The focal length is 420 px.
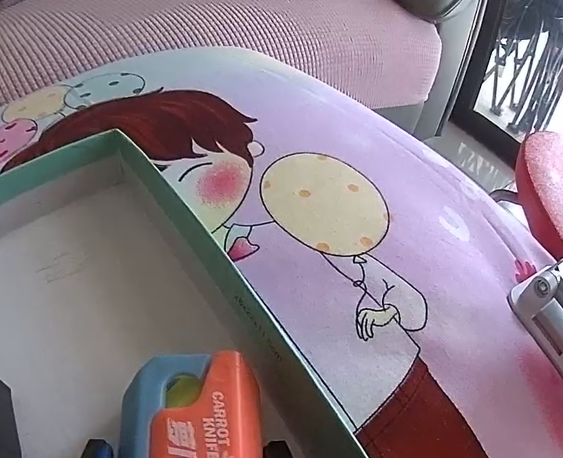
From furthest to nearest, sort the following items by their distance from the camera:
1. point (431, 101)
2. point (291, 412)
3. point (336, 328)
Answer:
point (431, 101) → point (336, 328) → point (291, 412)

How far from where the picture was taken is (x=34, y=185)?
166 mm

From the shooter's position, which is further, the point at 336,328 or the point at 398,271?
the point at 398,271

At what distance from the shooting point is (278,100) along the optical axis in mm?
263

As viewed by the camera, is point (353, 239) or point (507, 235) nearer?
point (353, 239)

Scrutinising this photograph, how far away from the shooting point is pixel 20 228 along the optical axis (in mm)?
169

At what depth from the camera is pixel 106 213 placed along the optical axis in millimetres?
180

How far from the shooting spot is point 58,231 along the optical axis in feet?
0.559

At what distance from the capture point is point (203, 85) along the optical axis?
0.273m

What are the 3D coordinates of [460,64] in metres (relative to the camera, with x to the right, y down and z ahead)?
(0.379, -0.355, 0.779)

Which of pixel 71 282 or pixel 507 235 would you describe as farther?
pixel 507 235

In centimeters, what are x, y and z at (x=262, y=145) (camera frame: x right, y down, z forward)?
(-0.8, -4.4, 22.1)

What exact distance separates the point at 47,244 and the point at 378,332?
0.142 metres

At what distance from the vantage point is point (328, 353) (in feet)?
0.464

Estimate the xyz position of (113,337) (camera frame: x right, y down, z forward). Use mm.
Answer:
(-60, 38, 139)

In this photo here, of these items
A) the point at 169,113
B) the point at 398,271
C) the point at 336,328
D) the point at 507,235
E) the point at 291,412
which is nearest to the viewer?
the point at 291,412

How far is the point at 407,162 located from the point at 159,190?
14.2 centimetres

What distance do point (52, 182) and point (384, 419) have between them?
0.167 m

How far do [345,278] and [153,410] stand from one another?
0.090 metres

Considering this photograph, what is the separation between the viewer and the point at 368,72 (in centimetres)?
57.3

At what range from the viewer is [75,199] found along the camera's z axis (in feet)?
0.596

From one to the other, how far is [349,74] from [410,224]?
41.2cm
